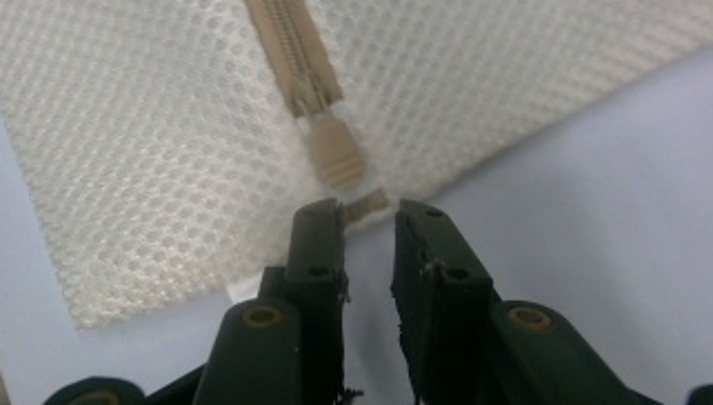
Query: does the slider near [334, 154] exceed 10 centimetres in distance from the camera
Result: Yes.
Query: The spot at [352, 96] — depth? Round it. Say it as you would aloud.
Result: Fourteen centimetres.
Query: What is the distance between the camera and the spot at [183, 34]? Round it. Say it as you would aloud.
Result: Fourteen centimetres.
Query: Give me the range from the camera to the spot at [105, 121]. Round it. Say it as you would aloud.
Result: Thirteen centimetres.
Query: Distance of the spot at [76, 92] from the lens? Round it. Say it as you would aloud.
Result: Thirteen centimetres.
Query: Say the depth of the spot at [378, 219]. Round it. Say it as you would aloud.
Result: Thirteen centimetres.
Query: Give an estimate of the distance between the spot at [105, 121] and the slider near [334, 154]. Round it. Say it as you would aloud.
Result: Seven centimetres.
